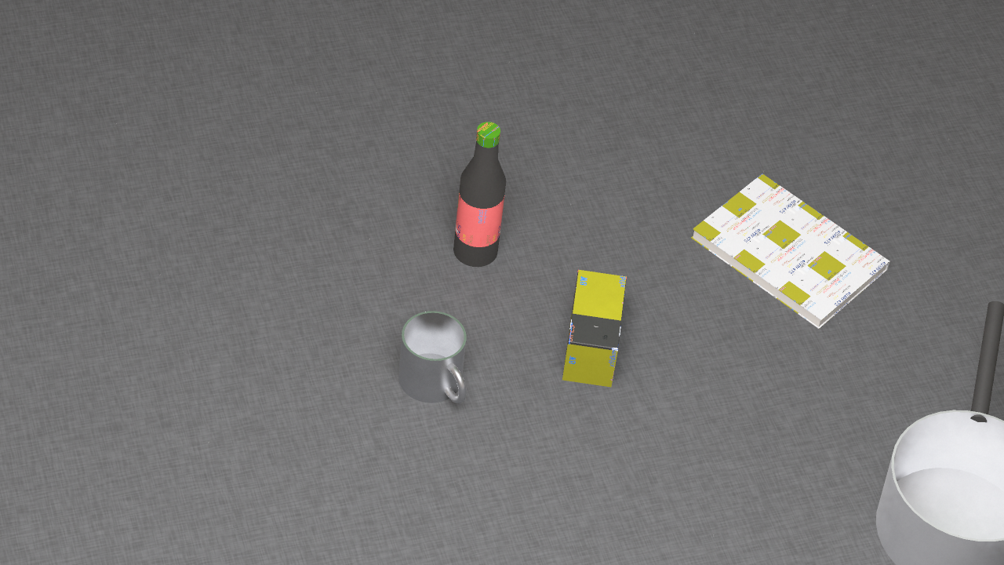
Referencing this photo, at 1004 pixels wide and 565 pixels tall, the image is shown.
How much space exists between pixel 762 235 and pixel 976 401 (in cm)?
43.2

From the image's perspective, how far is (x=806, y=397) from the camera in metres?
3.351

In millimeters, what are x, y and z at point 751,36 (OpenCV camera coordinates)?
(367, -362, 3796)

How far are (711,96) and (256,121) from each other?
654 mm

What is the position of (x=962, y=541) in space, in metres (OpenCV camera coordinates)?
(0.550, 0.310, 3.082)

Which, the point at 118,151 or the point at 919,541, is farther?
the point at 118,151

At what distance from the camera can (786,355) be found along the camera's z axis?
133.67 inches

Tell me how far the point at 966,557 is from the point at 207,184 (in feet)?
3.753

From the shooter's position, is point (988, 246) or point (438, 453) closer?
point (438, 453)

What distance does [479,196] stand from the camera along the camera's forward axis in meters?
3.350

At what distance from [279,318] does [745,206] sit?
667 mm

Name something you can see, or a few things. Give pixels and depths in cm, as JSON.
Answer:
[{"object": "mug", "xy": [433, 358], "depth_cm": 333.8}, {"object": "box", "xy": [594, 328], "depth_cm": 329.5}]

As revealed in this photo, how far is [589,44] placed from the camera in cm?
375.6

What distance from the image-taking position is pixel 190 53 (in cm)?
367.6

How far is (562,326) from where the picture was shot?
3.397 metres

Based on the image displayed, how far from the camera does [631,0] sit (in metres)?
3.826

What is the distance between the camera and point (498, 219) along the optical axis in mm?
3400

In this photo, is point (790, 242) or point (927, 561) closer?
point (927, 561)
